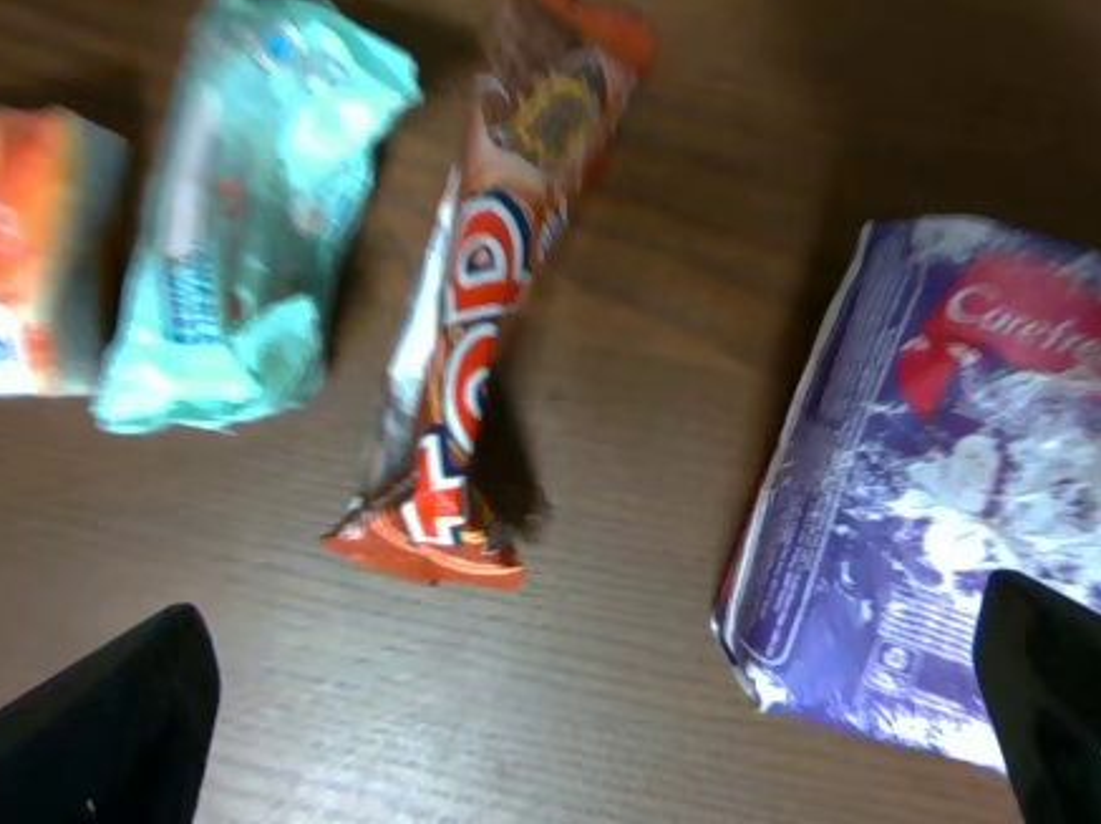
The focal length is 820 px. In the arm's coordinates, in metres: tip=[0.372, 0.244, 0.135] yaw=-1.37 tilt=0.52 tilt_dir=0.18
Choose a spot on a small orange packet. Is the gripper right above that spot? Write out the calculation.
Small orange packet: at (3, 172)
Spot straight below the gripper: (571, 535)
Gap right in the picture: about -0.142 m
Gap up in the picture: about 0.093 m
Picture right, in the arm's axes = (cos(yaw), sin(yaw)) = (cos(-1.37), sin(-1.37)) = (0.199, -0.980)
Picture up, in the arm's axes = (-sin(yaw), cos(yaw)) = (0.980, 0.199)
Move = gap right * picture right + gap up * picture up = -0.142 * (0.199, -0.980) + 0.093 * (0.980, 0.199) = (0.063, 0.158) m
Target = tip + move = (0.372, 0.244) + (0.063, 0.158) = (0.435, 0.402) m
Distance to move = sqrt(0.063^2 + 0.158^2) = 0.170 m
Lined up (within 0.02 m)? 0.170 >= 0.02, so no
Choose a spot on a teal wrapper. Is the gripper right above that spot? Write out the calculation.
Teal wrapper: at (293, 94)
Spot straight below the gripper: (571, 535)
Gap right in the picture: about -0.067 m
Gap up in the picture: about 0.110 m
Picture right, in the arm's axes = (cos(yaw), sin(yaw)) = (cos(-1.37), sin(-1.37)) = (0.199, -0.980)
Picture up, in the arm's axes = (-sin(yaw), cos(yaw)) = (0.980, 0.199)
Move = gap right * picture right + gap up * picture up = -0.067 * (0.199, -0.980) + 0.110 * (0.980, 0.199) = (0.094, 0.088) m
Target = tip + move = (0.372, 0.244) + (0.094, 0.088) = (0.466, 0.332) m
Distance to move = sqrt(0.094^2 + 0.088^2) = 0.129 m
Lined up (within 0.02 m)? 0.129 >= 0.02, so no
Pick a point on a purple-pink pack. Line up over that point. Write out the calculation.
Purple-pink pack: at (1077, 424)
Spot straight below the gripper: (571, 535)
Gap right in the picture: about 0.109 m
Gap up in the picture: about 0.031 m
Picture right, in the arm's axes = (cos(yaw), sin(yaw)) = (cos(-1.37), sin(-1.37)) = (0.199, -0.980)
Picture up, in the arm's axes = (-sin(yaw), cos(yaw)) = (0.980, 0.199)
Move = gap right * picture right + gap up * picture up = 0.109 * (0.199, -0.980) + 0.031 * (0.980, 0.199) = (0.052, -0.101) m
Target = tip + move = (0.372, 0.244) + (0.052, -0.101) = (0.424, 0.143) m
Distance to move = sqrt(0.052^2 + (-0.101)^2) = 0.114 m
Already lined up (within 0.02 m)? 0.114 >= 0.02, so no
